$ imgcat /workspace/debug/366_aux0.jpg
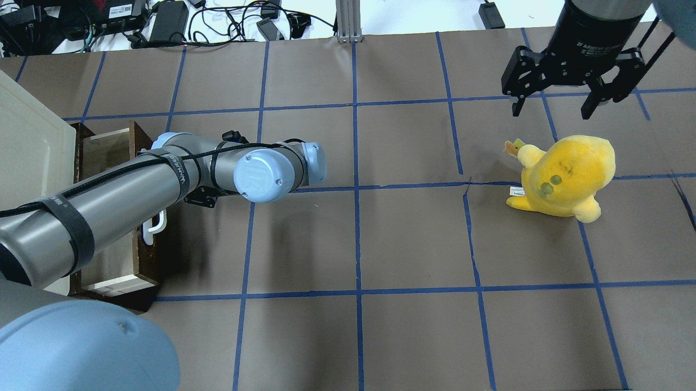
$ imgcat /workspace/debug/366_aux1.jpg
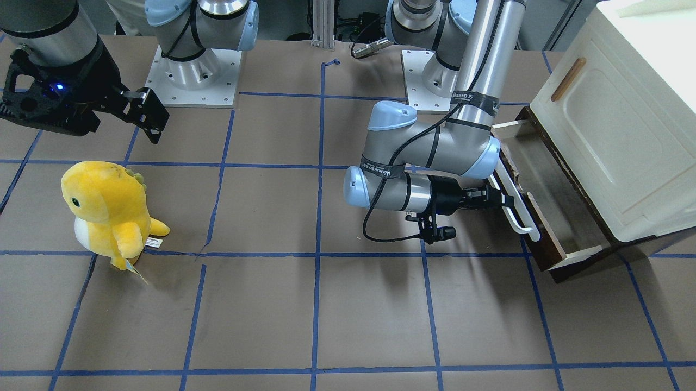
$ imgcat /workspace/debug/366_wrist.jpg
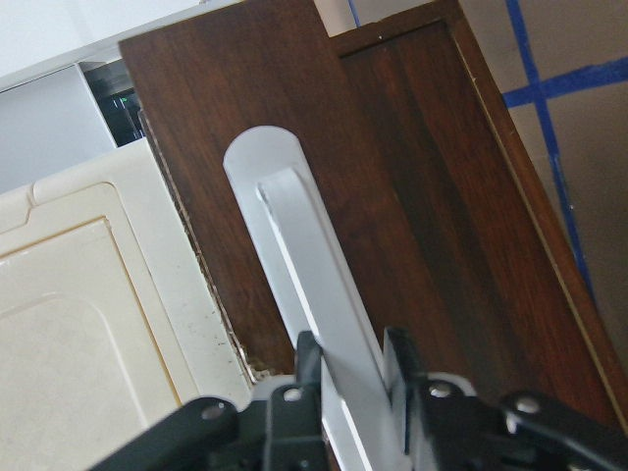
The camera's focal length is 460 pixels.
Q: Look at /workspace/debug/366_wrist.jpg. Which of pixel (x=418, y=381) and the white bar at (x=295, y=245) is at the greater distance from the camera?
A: white bar at (x=295, y=245)
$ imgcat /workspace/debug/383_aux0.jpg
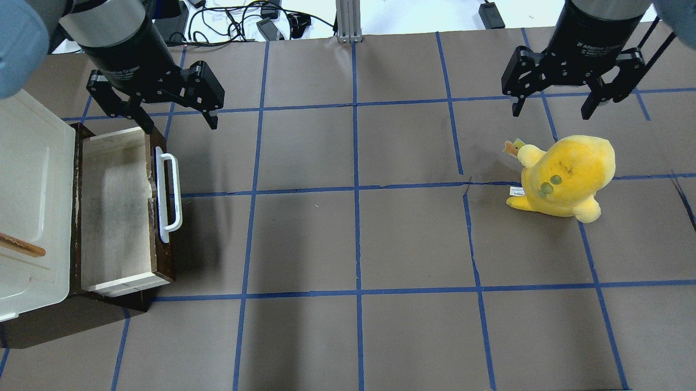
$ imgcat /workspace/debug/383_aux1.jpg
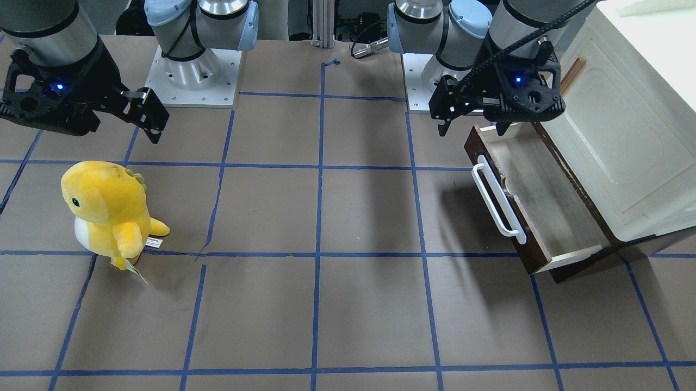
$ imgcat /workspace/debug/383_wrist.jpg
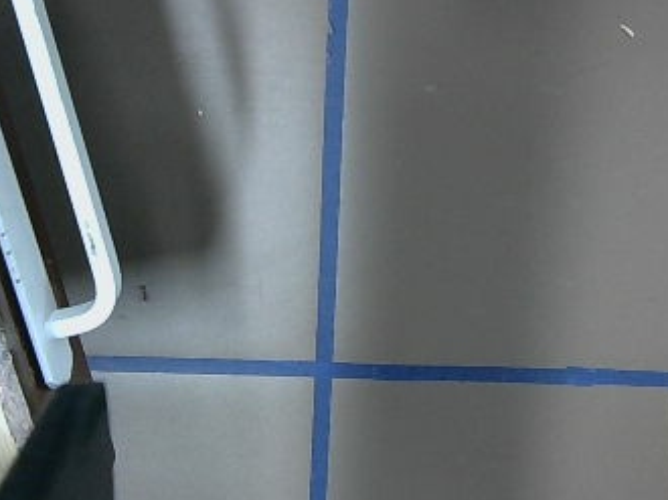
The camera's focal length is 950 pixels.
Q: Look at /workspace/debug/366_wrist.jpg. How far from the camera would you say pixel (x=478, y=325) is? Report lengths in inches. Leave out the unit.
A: 10.5
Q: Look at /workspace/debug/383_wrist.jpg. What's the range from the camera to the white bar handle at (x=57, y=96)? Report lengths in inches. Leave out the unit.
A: 13.0
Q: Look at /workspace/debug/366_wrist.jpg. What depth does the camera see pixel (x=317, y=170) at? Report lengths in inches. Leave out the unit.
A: 7.2
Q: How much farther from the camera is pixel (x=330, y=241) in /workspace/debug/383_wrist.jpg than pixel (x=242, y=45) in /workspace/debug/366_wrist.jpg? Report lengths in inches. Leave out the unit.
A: 13.1
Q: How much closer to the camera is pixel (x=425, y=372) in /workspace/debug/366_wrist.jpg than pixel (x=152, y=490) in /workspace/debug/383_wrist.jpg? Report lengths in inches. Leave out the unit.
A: 17.8
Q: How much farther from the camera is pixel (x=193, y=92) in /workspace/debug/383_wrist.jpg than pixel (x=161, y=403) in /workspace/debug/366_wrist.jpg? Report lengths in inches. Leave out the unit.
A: 8.7
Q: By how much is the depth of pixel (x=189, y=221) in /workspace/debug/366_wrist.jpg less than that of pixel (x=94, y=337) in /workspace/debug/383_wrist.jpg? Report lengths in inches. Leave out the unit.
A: 14.0
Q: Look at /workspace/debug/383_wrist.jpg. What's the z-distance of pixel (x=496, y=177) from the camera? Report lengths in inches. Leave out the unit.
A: 19.7
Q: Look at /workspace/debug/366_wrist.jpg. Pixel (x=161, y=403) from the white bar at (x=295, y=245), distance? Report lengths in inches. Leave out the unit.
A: 6.7
